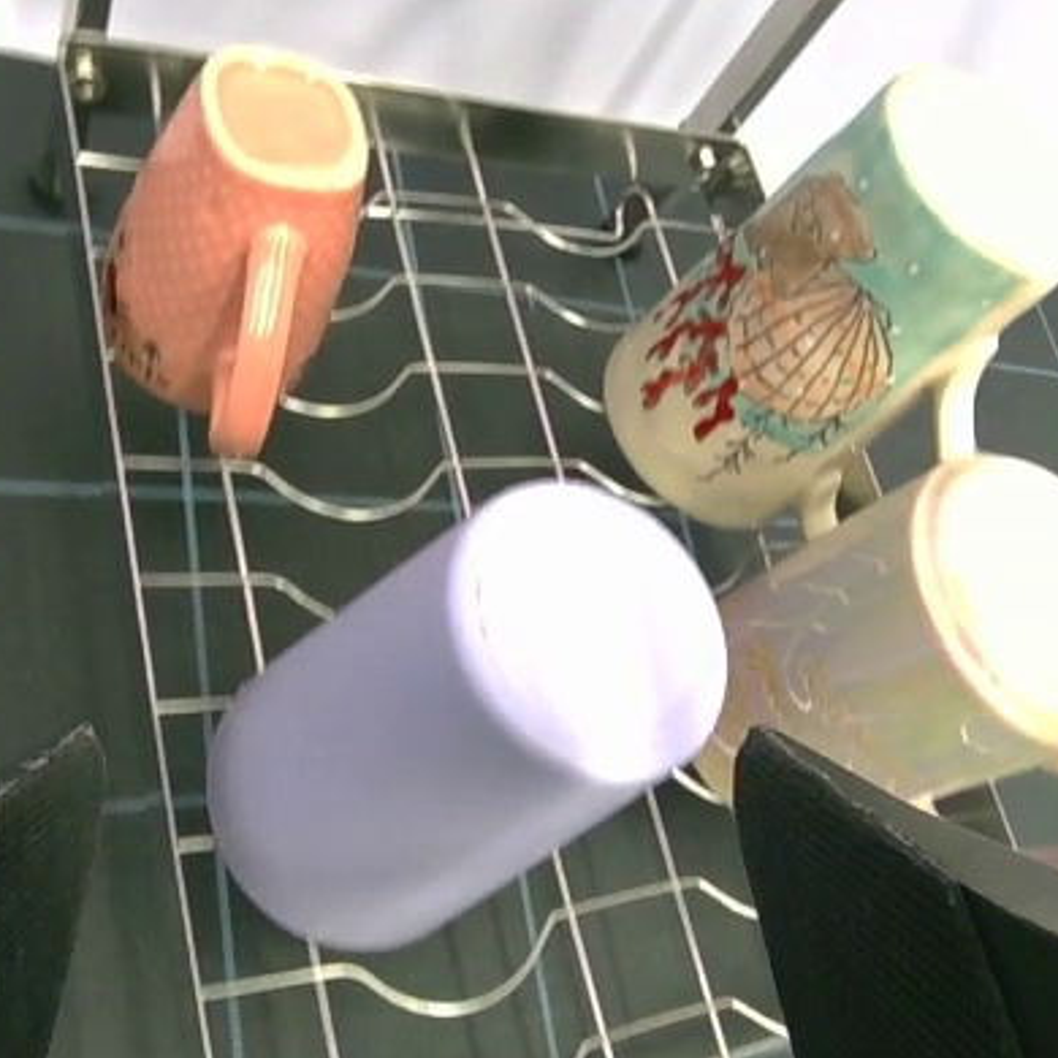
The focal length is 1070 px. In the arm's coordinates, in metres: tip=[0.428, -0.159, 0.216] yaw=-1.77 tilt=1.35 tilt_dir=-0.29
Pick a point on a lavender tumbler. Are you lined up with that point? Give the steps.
Lavender tumbler: pixel (454, 709)
Going straight down, the gripper lands at: (168, 970)
Offset right in the picture ≈ 0.019 m
Offset up in the picture ≈ 0.022 m
Picture right, in the arm's axes = (cos(yaw), sin(yaw)) = (cos(-1.77), sin(-1.77)) = (-0.198, -0.980)
Picture up, in the arm's axes = (-sin(yaw), cos(yaw)) = (0.980, -0.198)
Move = offset right × picture right + offset up × picture up = 0.019 × (-0.198, -0.980) + 0.022 × (0.980, -0.198) = (0.018, -0.023) m
Target = tip + move = (0.428, -0.159) + (0.018, -0.023) = (0.446, -0.182) m
Length of the move = √(0.018² + (-0.023)²) = 0.029 m
Lined up (within 0.02 m)? 0.029 ≥ 0.02, so no
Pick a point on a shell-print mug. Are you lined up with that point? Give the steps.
Shell-print mug: pixel (834, 288)
Going straight down, the gripper lands at: (168, 970)
Offset right in the picture ≈ 0.143 m
Offset up in the picture ≈ 0.175 m
Picture right, in the arm's axes = (cos(yaw), sin(yaw)) = (cos(-1.77), sin(-1.77)) = (-0.198, -0.980)
Picture up, in the arm's axes = (-sin(yaw), cos(yaw)) = (0.980, -0.198)
Move = offset right × picture right + offset up × picture up = 0.143 × (-0.198, -0.980) + 0.175 × (0.980, -0.198) = (0.143, -0.175) m
Target = tip + move = (0.428, -0.159) + (0.143, -0.175) = (0.571, -0.334) m
Length of the move = √(0.143² + (-0.175)²) = 0.226 m
Lined up (within 0.02 m)? 0.226 ≥ 0.02, so no
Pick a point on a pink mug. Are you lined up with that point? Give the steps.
Pink mug: pixel (237, 221)
Going straight down, the gripper lands at: (168, 970)
Offset right in the picture ≈ -0.023 m (measured parallel to the ground, though from here the point appears right of the landing spot)
Offset up in the picture ≈ 0.161 m
Picture right, in the arm's axes = (cos(yaw), sin(yaw)) = (cos(-1.77), sin(-1.77)) = (-0.198, -0.980)
Picture up, in the arm's axes = (-sin(yaw), cos(yaw)) = (0.980, -0.198)
Move = offset right × picture right + offset up × picture up = -0.023 × (-0.198, -0.980) + 0.161 × (0.980, -0.198) = (0.162, -0.009) m
Target = tip + move = (0.428, -0.159) + (0.162, -0.009) = (0.590, -0.168) m
Length of the move = √(0.162² + (-0.009)²) = 0.162 m
Lined up (within 0.02 m)? 0.162 ≥ 0.02, so no
